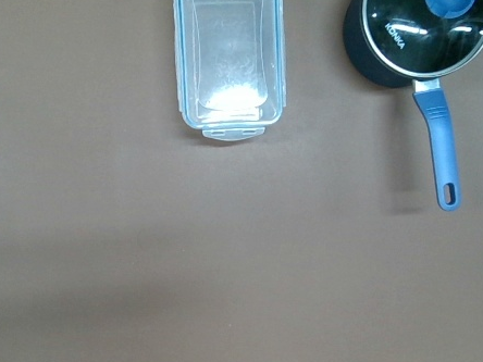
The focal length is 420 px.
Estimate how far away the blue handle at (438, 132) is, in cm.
57.3
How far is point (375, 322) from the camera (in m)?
0.67
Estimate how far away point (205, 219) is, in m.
0.64
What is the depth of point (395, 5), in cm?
55.1
